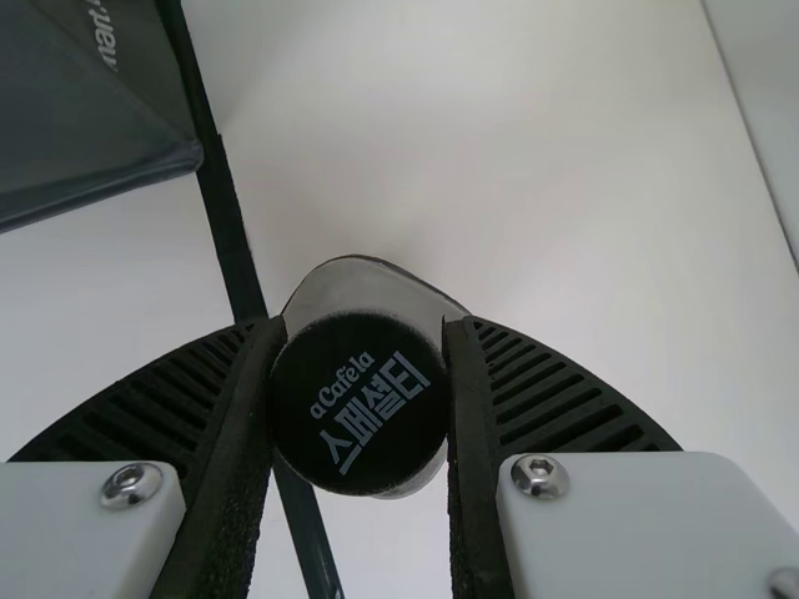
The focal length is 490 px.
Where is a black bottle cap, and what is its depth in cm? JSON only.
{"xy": [358, 392], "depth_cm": 9.8}
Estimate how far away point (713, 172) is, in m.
0.29
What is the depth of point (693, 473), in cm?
6.4
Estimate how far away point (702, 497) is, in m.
0.06
